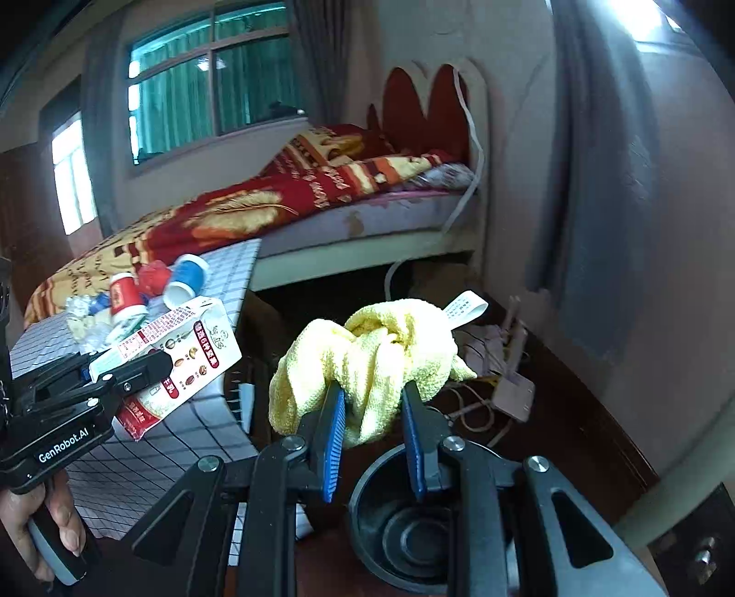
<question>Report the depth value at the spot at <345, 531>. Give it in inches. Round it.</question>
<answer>About 18 inches.</answer>
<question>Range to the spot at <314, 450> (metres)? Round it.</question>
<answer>About 0.07 metres.</answer>
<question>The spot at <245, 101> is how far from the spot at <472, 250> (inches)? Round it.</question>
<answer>About 83 inches.</answer>
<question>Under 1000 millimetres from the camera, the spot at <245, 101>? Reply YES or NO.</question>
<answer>NO.</answer>
